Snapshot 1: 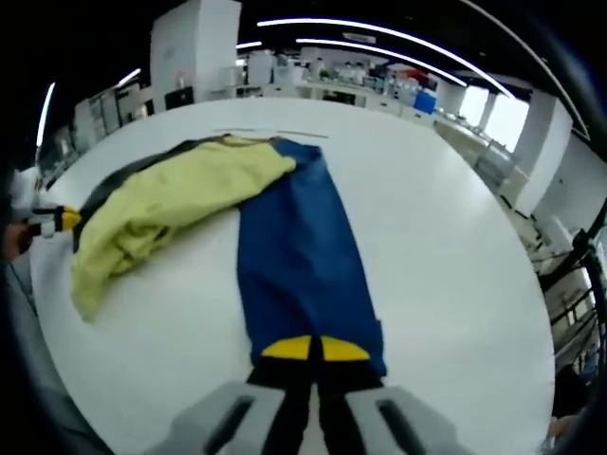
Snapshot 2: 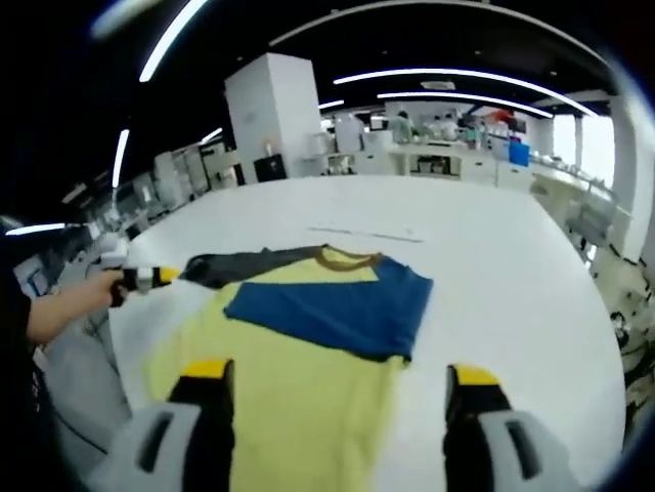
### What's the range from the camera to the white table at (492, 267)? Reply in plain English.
I'd say 31.0 cm.

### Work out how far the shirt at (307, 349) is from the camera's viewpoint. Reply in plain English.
25.1 cm.

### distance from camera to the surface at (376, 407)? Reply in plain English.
The surface at (376, 407) sits about 17.5 cm away.

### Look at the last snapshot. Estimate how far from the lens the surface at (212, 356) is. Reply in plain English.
Approximately 25.1 cm.

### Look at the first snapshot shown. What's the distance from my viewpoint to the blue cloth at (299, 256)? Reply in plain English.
I'd say 15.1 cm.

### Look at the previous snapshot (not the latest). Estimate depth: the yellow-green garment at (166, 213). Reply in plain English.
Roughly 14.6 cm from the viewpoint.

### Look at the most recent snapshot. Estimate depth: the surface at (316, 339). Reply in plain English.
The camera is 26.1 cm from the surface at (316, 339).

